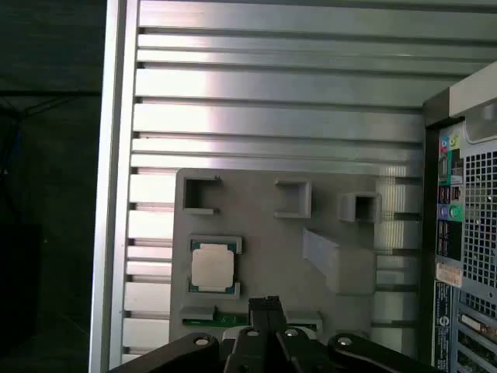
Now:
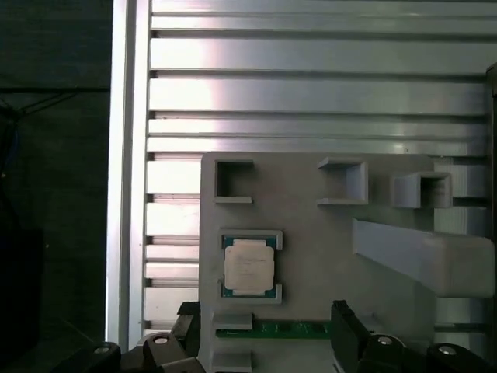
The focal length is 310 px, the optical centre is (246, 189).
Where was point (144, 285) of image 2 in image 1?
[125, 280]
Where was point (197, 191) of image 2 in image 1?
[173, 201]
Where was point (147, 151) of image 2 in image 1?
[130, 166]
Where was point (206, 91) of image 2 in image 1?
[184, 115]
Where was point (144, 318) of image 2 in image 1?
[124, 309]
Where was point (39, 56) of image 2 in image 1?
[42, 59]
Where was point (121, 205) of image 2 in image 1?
[107, 211]
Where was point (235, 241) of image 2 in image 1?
[202, 245]
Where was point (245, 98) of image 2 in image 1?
[216, 122]
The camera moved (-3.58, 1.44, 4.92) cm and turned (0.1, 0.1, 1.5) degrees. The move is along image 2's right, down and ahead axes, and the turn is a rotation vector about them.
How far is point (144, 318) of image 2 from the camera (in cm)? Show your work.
Match in image 1: (124, 309)
Lens distortion: small
With the camera's turn undone = (124, 309) rotated by (-0.1, -0.1, -1.5) degrees = (126, 313)
Disparity in x = 126 − 144 = -18 px
Pixels from centre = 126 − 246 = -120 px
Depth = (focal length × move right − pixels from centre × move ahead) / disparity = (310 × (-3.58) − (-120) × 4.92) / (-18) = (-1109.8 − (-590.4)) / (-18) = -519.4 / (-18) = 28.9 cm
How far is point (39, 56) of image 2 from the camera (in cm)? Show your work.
Match in image 1: (42, 59)
Lens distortion: small
With the camera's turn undone = (42, 59) rotated by (-0.1, -0.1, -1.5) degrees = (38, 65)
Disparity in y = 65 − 56 = 9 px, too small to triangulate
Depth by eye ≈ 117.0 cm
